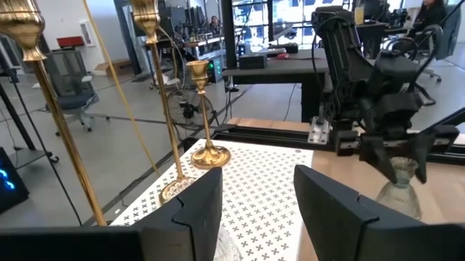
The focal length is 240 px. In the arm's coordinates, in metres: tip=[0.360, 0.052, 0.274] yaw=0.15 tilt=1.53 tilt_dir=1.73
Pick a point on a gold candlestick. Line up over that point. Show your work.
Gold candlestick: at (212, 156)
Spot straight below the gripper: below the image
Gap right in the image ≈ -0.057 m
Gap up in the image ≈ 0.247 m
Image right, in the arm's axes = (cos(yaw), sin(yaw)) = (cos(0.15), sin(0.15)) = (0.989, 0.149)
Image up, in the arm's axes = (-sin(yaw), cos(yaw)) = (-0.149, 0.989)
Move = gap right × image right + gap up × image up = -0.057 × (0.989, 0.149) + 0.247 × (-0.149, 0.989) = (-0.093, 0.236) m
New position = tip + move = (0.360, 0.052) + (-0.093, 0.236) = (0.267, 0.288) m
Length of the move = √((-0.093)² + 0.236²) = 0.254 m
Lined up already (within 0.02 m)? 0.254 ≥ 0.02, so no
